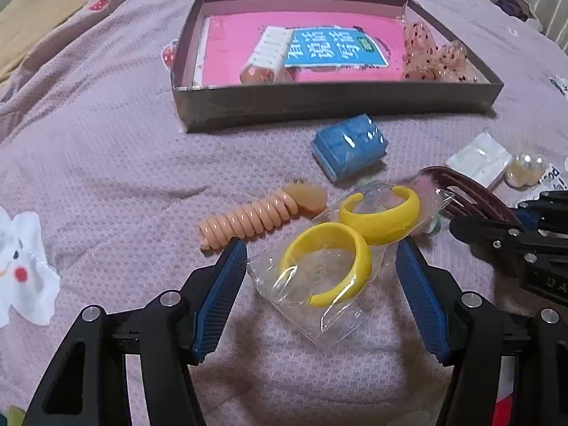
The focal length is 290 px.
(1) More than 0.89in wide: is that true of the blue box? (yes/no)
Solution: yes
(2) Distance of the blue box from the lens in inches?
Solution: Around 7in.
